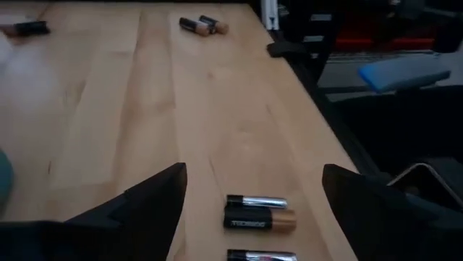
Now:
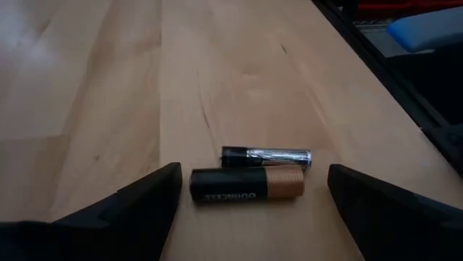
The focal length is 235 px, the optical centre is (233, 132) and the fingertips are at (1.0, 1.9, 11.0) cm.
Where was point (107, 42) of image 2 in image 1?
[133, 101]
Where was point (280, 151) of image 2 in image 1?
[266, 198]
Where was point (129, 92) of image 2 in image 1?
[155, 146]
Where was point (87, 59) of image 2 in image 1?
[120, 116]
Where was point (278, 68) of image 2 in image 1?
[265, 127]
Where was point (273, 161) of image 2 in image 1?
[263, 205]
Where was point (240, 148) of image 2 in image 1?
[239, 196]
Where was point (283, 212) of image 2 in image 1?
[283, 240]
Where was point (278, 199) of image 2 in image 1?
[279, 231]
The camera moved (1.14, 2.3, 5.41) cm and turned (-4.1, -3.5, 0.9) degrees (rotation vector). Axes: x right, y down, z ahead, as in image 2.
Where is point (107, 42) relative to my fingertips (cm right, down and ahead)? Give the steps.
Same point in image 1: (133, 101)
Lens distortion: small
With the camera's turn undone = (133, 101) rotated by (4.1, 3.5, -0.9) degrees = (148, 86)
Parallax in y = 86 - 42 = 44 px
Pixels from centre = 86 - 132 = -46 px
Depth = (focal length · move down - pixels from centre · move ahead) / parallax = (235 · 2.3 - (-46) · 5.41) / 44 = (540.5 - (-248.86)) / 44 = 789.36 / 44 = 17.9 cm
Right of the camera = (x - centre x) · depth / focal length = (107 - 233) · 17.9 / 235 = -9.6 cm
Down from the camera = (y - centre y) · depth / focal length = (42 - 132) · 17.9 / 235 = -6.9 cm
From the fingertips = (right, down, depth) - fingertips = (-9.6, -6.9, 17.9) - (1.0, 1.9, 11.0) = (-10.6, -8.8, 6.9) cm
Between the fingers? no
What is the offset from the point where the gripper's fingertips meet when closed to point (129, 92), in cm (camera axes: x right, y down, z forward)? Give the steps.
Same point in image 1: (155, 146)
Lens distortion: small
With the camera's turn undone = (155, 146) rotated by (4.1, 3.5, -0.9) degrees = (171, 130)
Parallax in x = 171 - 129 = 42 px
Pixels from centre = 171 - 233 = -62 px
Depth = (focal length · move right - pixels from centre · move ahead) / parallax = (235 · 1.14 - (-62) · 5.41) / 42 = (267.9 - (-335.42)) / 42 = 603.32 / 42 = 14.4 cm
Right of the camera = (x - centre x) · depth / focal length = (129 - 233) · 14.4 / 235 = -6.4 cm
Down from the camera = (y - centre y) · depth / focal length = (92 - 132) · 14.4 / 235 = -2.5 cm
From the fingertips = (right, down, depth) - fingertips = (-6.4, -2.5, 14.4) - (1.0, 1.9, 11.0) = (-7.4, -4.4, 3.4) cm
Between the fingers? no
